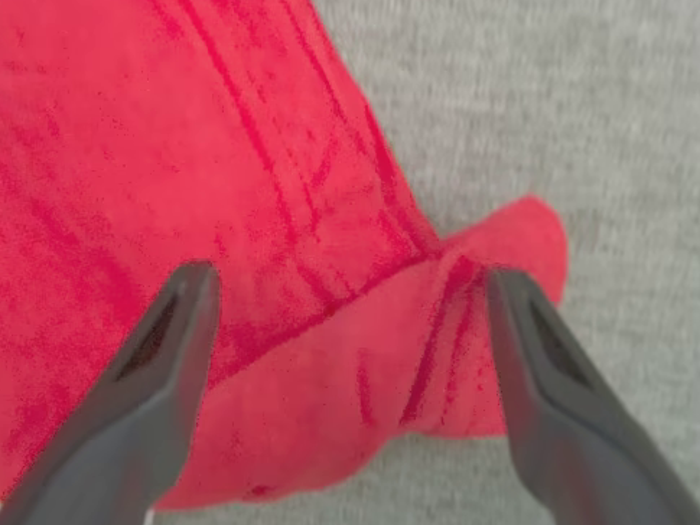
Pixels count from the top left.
### how far away is the spot at pixel (74, 26) from the spot at pixel (430, 232)
I need it in millimetres. A rough figure will do. Use a full sentence.
The spot at pixel (74, 26) lies at a distance from the spot at pixel (430, 232) of about 78 millimeters.

### Is the spot at pixel (74, 26) less than 80 millimeters out from the lens?
no

### Find the depth of the spot at pixel (523, 292). I need it in millimetres. A rough figure will do. Use a full sentence.
The camera sees the spot at pixel (523, 292) at a depth of 102 millimeters.

### I'd like to know which is nearer the camera: the spot at pixel (370, 472) or the spot at pixel (168, 309). Use a full sentence.
The nearer to the camera, of the spot at pixel (370, 472) and the spot at pixel (168, 309), is the spot at pixel (168, 309).

